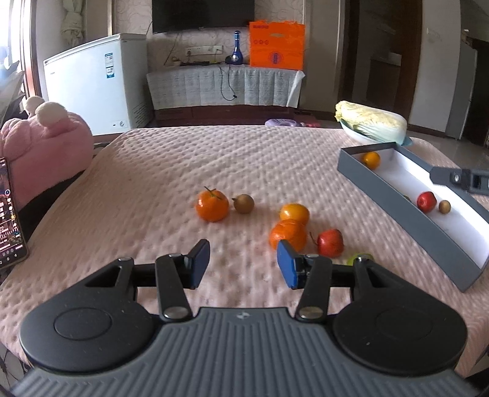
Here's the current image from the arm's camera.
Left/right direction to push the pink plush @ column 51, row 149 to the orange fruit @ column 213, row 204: right.
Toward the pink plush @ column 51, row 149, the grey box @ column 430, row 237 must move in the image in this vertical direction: up.
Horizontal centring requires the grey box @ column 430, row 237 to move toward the left.
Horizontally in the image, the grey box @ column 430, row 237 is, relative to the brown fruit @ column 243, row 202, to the right.
